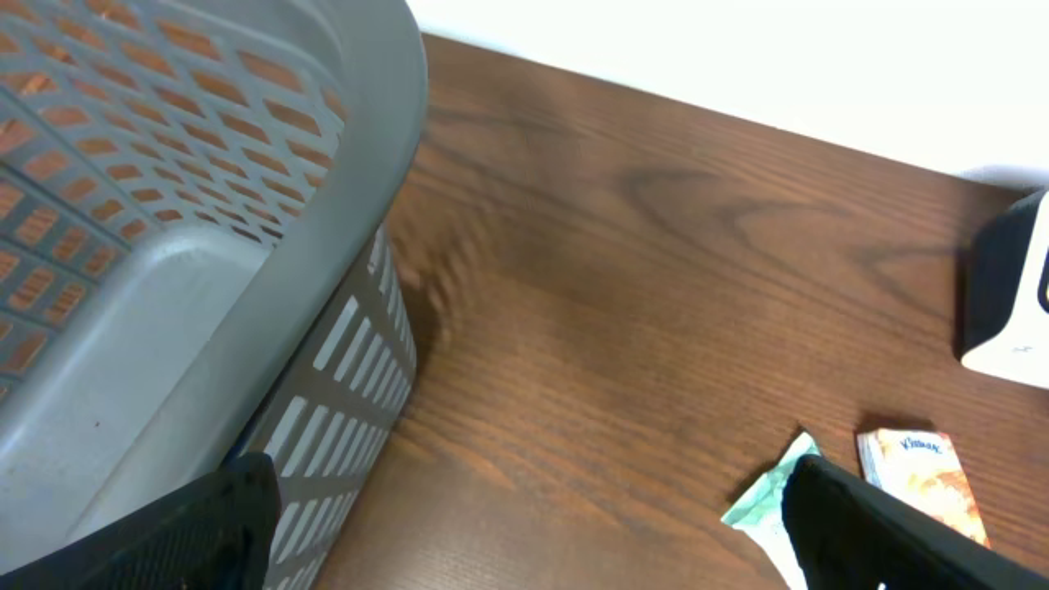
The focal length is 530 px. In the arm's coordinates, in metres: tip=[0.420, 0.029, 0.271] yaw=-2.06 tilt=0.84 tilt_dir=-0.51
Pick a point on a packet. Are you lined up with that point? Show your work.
Packet: at (751, 517)
Spot straight below the gripper: (512, 503)
Error right in the image ≈ 0.160 m
Error up in the image ≈ -0.008 m
Image right, in the arm's axes = (cos(yaw), sin(yaw)) = (cos(-2.06), sin(-2.06)) = (-0.470, -0.883)
Image up, in the arm's axes = (-sin(yaw), cos(yaw)) = (0.883, -0.470)
Move = error right * image right + error up * image up = 0.160 * (-0.470, -0.883) + (-0.008) * (0.883, -0.470) = (-0.082, -0.138) m
Target = tip + move = (0.420, 0.029) + (-0.082, -0.138) = (0.338, -0.109) m
Length of the move = sqrt((-0.082)^2 + (-0.138)^2) = 0.161 m
Lined up (within 0.02 m)? 0.161 >= 0.02, so no
